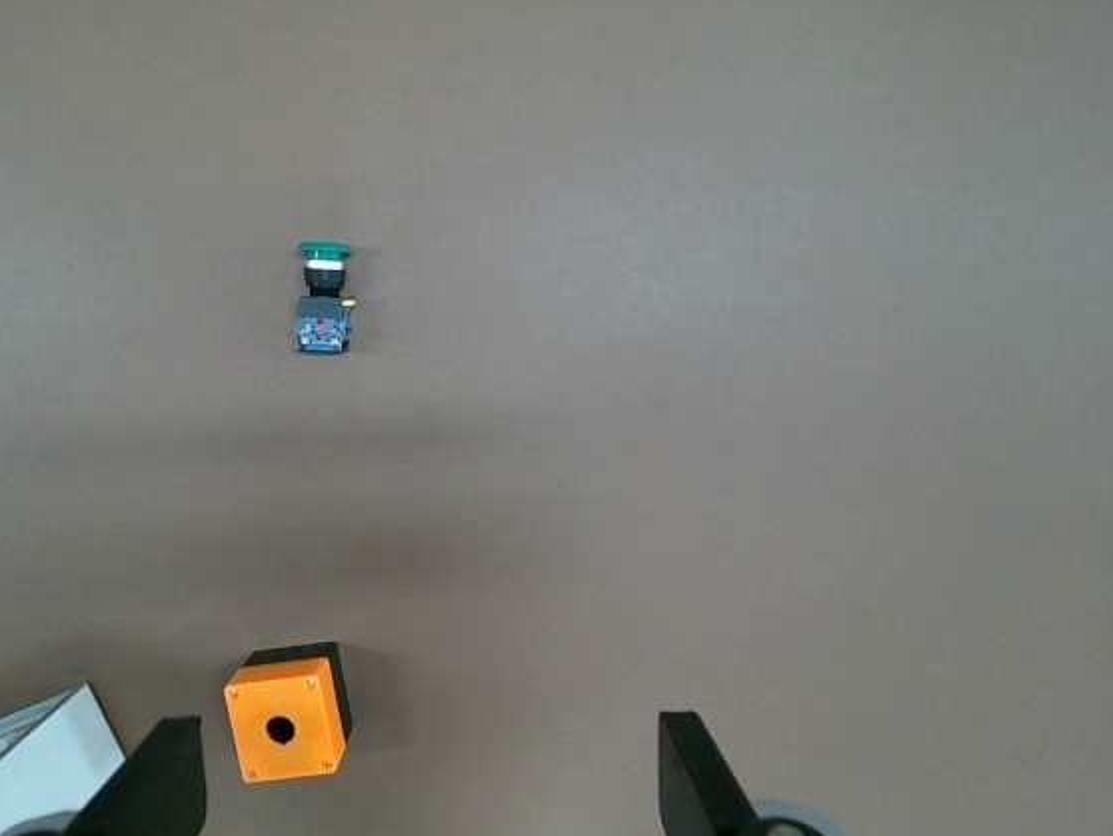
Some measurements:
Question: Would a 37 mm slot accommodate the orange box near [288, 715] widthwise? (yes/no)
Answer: No.

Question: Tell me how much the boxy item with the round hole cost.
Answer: The photo doesn't show its price, so I can't tell.

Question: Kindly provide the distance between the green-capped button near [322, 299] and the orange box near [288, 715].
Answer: Around 303 mm, point to point.

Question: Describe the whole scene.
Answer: A plain grey-brown surface holds a push button with a green cap and a blue-and-dark body, and below it an orange and black box with a round hole in its face. Part of a white box-like container shows in the lower left corner. Two black gripper fingers reach in from the bottom edge.

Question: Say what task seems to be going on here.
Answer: A gripper seems to be about to handle the parts of a push-button control box, perhaps to pick them up or put them together.

